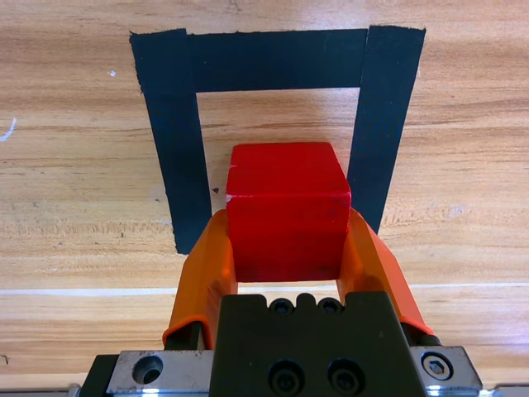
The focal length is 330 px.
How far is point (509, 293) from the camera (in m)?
0.19
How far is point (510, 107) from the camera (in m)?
0.13
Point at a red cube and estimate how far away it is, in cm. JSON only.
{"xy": [287, 189], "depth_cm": 10.4}
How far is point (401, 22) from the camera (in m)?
0.11
